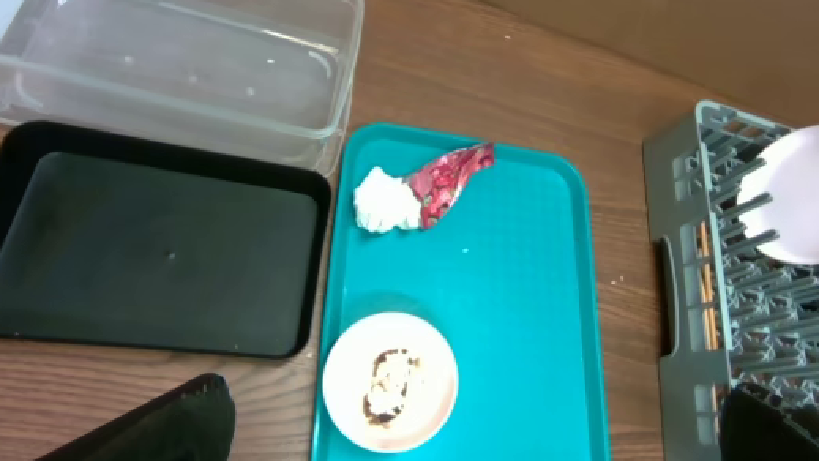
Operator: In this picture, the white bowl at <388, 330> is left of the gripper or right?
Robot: left
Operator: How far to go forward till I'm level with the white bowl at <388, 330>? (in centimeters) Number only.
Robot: 31.7
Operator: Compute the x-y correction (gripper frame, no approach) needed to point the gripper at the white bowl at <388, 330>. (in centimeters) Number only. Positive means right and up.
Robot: -8.5, -23.2
